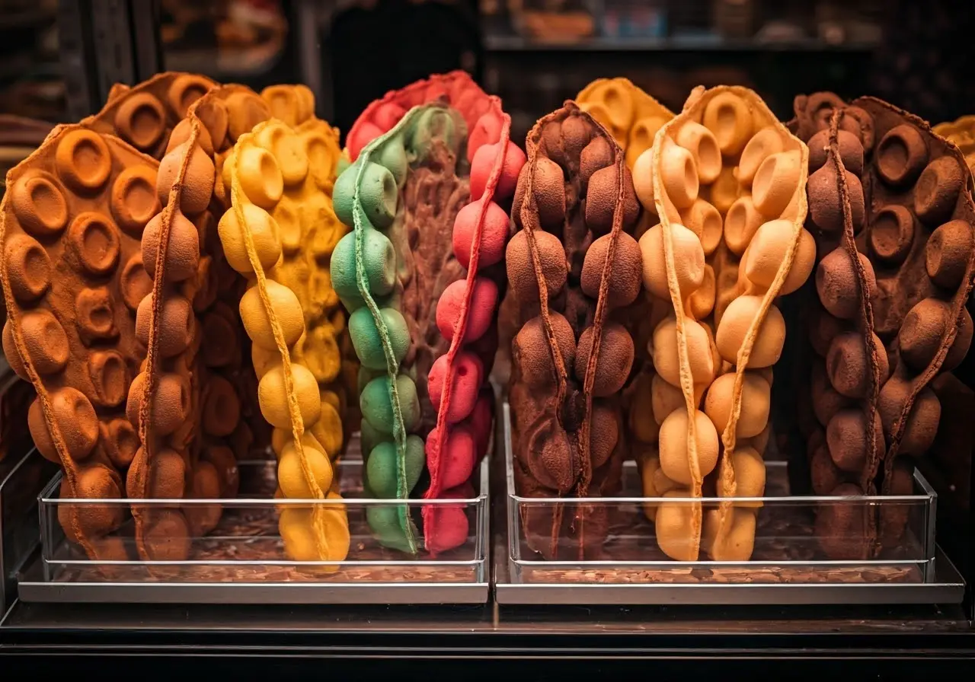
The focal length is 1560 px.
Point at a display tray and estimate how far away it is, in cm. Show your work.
Location: (264, 556)
Edges: (23, 576), (487, 549)
Size in pixels = √((487 - 23)² + (576 - 549)²) = 465 px
True size ≈ 19.5 cm
Depth = focal length × true size / size in pixels = 1560 × 19.5 / 465 = 65.4 cm
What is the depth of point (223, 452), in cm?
70.1
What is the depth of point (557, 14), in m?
0.811
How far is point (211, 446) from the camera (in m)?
0.696
